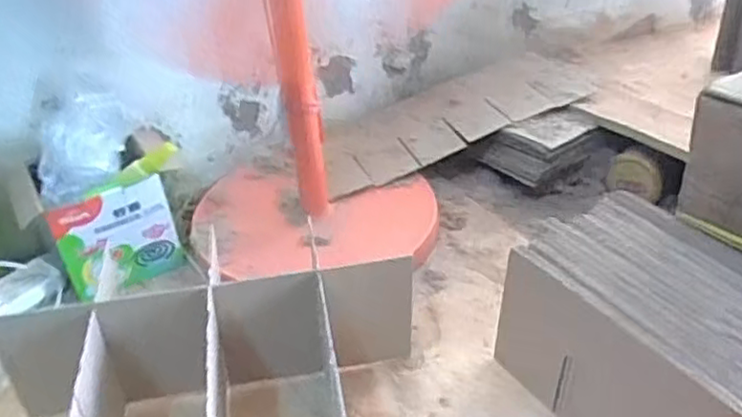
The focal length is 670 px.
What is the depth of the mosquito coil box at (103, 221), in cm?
78.3
